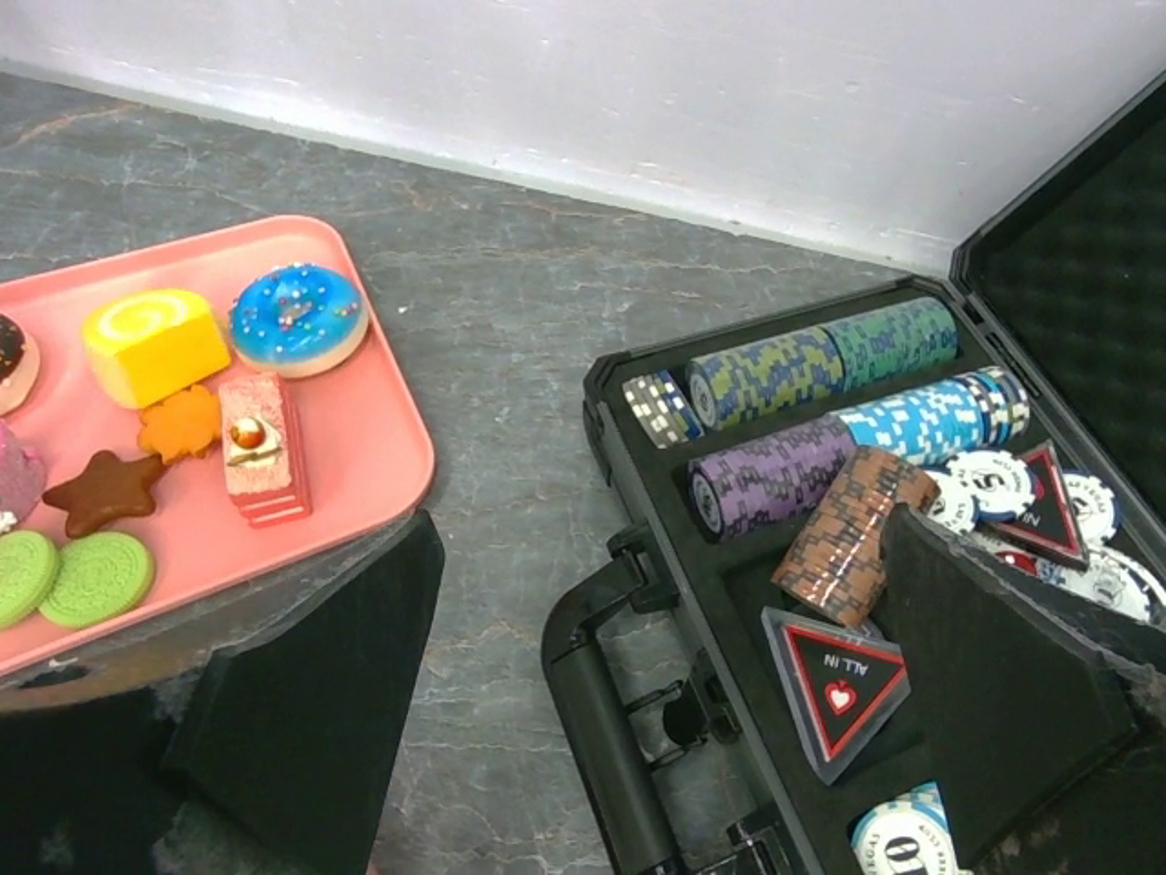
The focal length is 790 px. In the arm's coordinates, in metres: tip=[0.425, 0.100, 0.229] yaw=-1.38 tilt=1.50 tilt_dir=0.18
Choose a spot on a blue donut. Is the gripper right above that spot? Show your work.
Blue donut: at (299, 305)
Spot straight below the gripper: (610, 766)
Offset right in the image ≈ -0.171 m
Offset up in the image ≈ 0.217 m
Image right, in the arm's axes = (cos(yaw), sin(yaw)) = (cos(-1.38), sin(-1.38)) = (0.190, -0.982)
Image up, in the arm's axes = (-sin(yaw), cos(yaw)) = (0.982, 0.190)
Move = offset right × image right + offset up × image up = -0.171 × (0.190, -0.982) + 0.217 × (0.982, 0.190) = (0.181, 0.209) m
New position = tip + move = (0.425, 0.100) + (0.181, 0.209) = (0.606, 0.309) m
Length of the move = √(0.181² + 0.209²) = 0.276 m
Lined up (within 0.02 m)? 0.276 ≥ 0.02, so no
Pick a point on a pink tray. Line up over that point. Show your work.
Pink tray: at (363, 429)
Spot straight below the gripper: (610, 766)
Offset right in the image ≈ -0.133 m
Offset up in the image ≈ 0.162 m
Image right, in the arm's axes = (cos(yaw), sin(yaw)) = (cos(-1.38), sin(-1.38)) = (0.190, -0.982)
Image up, in the arm's axes = (-sin(yaw), cos(yaw)) = (0.982, 0.190)
Move = offset right × image right + offset up × image up = -0.133 × (0.190, -0.982) + 0.162 × (0.982, 0.190) = (0.134, 0.161) m
New position = tip + move = (0.425, 0.100) + (0.134, 0.161) = (0.559, 0.261) m
Length of the move = √(0.134² + 0.161²) = 0.209 m
Lined up before the move (within 0.02 m)? 0.209 ≥ 0.02, so no
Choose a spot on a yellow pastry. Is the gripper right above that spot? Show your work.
Yellow pastry: at (153, 345)
Spot straight below the gripper: (610, 766)
Offset right in the image ≈ -0.226 m
Offset up in the image ≈ 0.177 m
Image right, in the arm's axes = (cos(yaw), sin(yaw)) = (cos(-1.38), sin(-1.38)) = (0.190, -0.982)
Image up, in the arm's axes = (-sin(yaw), cos(yaw)) = (0.982, 0.190)
Move = offset right × image right + offset up × image up = -0.226 × (0.190, -0.982) + 0.177 × (0.982, 0.190) = (0.131, 0.256) m
New position = tip + move = (0.425, 0.100) + (0.131, 0.256) = (0.556, 0.356) m
Length of the move = √(0.131² + 0.256²) = 0.288 m
Lined up (within 0.02 m)? 0.288 ≥ 0.02, so no
